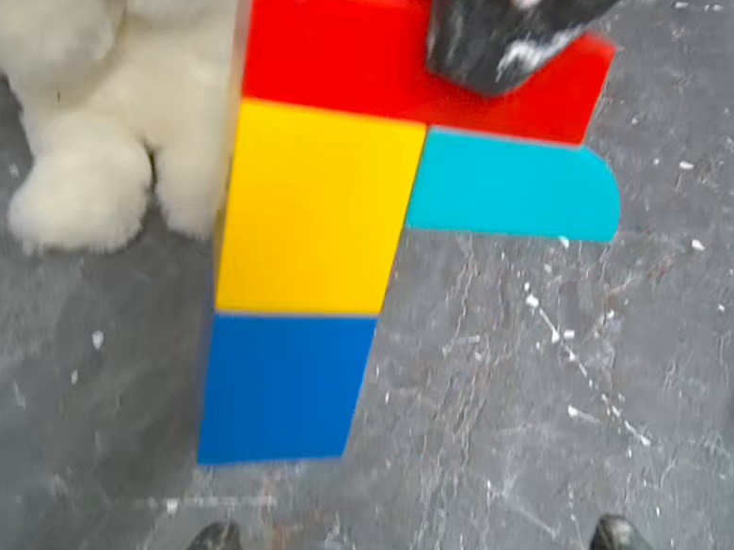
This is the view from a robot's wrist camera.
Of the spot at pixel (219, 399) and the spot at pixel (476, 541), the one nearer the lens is the spot at pixel (219, 399).
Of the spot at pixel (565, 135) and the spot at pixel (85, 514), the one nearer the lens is the spot at pixel (565, 135).
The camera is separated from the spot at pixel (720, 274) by 272 mm.
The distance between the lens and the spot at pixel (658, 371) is 248 mm.
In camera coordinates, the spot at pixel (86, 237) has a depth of 266 mm.
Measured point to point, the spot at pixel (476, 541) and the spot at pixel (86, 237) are 186 mm apart.
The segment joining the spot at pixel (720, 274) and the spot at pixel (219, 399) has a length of 238 mm.
